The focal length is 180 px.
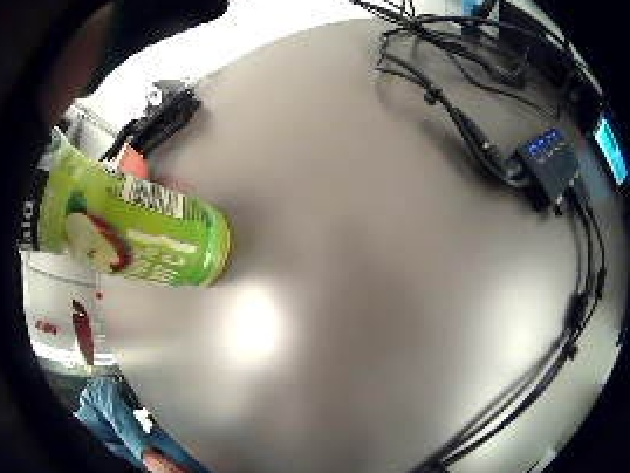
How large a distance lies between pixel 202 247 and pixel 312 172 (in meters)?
0.083

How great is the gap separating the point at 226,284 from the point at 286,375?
0.232 ft

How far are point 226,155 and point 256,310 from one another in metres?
0.143

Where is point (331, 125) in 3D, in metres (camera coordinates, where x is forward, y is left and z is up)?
(0.122, -0.012, 0.086)

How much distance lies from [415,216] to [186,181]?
21.3 centimetres

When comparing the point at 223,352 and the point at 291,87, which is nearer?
the point at 223,352

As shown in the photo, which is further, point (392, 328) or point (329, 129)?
point (329, 129)

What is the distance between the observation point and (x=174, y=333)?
10.8cm

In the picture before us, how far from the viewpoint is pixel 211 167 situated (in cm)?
15.3

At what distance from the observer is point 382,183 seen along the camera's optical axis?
0.098 meters

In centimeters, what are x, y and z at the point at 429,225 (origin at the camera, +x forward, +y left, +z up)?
(8.3, -6.1, 0.6)

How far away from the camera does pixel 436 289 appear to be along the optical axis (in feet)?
0.245

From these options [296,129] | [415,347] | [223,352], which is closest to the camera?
[415,347]

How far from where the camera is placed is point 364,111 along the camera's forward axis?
0.384 ft

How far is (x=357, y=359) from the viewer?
78 millimetres

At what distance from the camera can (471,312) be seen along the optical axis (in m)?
0.066

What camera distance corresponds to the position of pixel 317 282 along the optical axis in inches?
3.73

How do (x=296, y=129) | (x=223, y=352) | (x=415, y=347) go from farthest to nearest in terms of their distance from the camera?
(x=296, y=129) → (x=223, y=352) → (x=415, y=347)

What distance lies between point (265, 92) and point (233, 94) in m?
0.075

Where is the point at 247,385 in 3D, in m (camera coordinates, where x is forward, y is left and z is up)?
(0.087, 0.044, -0.096)

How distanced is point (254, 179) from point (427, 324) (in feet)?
0.485

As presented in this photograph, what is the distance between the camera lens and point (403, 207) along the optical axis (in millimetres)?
90

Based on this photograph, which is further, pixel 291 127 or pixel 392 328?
pixel 291 127
